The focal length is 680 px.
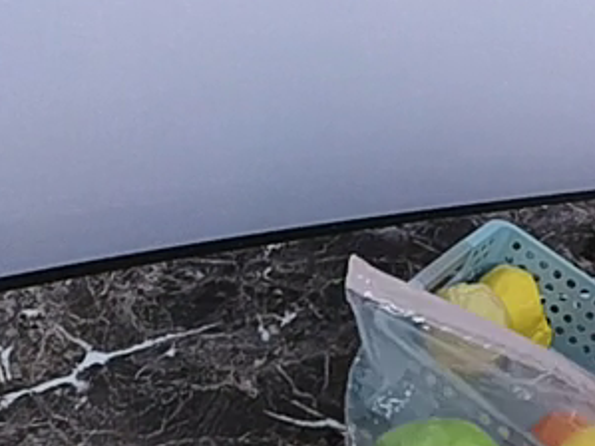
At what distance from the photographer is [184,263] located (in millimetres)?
577

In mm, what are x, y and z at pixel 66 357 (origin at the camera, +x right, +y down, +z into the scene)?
(-170, 93, 473)

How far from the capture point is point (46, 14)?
43.0 cm

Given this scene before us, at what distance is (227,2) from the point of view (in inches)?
19.28

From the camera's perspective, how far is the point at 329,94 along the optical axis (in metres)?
0.591

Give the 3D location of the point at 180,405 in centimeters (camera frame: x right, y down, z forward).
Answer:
(-8.4, 12.4, 46.2)

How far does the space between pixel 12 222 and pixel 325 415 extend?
0.286 meters

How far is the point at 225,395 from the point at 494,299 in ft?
0.687

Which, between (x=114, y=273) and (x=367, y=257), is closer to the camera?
(x=114, y=273)

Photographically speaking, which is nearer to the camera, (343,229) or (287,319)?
(287,319)

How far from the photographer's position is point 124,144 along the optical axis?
52.6 cm

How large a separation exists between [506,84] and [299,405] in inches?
15.93

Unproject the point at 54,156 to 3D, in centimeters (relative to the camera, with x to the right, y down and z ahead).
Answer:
(-18.5, -5.3, 49.9)

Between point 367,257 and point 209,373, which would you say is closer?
point 209,373

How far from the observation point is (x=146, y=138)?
53.2 cm

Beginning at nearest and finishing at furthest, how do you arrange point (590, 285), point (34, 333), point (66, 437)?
point (66, 437) → point (34, 333) → point (590, 285)

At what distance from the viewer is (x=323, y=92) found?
58.6cm

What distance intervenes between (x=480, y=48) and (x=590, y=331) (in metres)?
0.289

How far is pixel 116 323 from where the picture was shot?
51.0 centimetres

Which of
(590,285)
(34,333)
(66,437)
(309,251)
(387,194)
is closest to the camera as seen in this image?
(66,437)

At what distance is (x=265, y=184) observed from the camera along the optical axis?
0.620 metres

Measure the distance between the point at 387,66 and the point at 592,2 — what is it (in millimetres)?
254
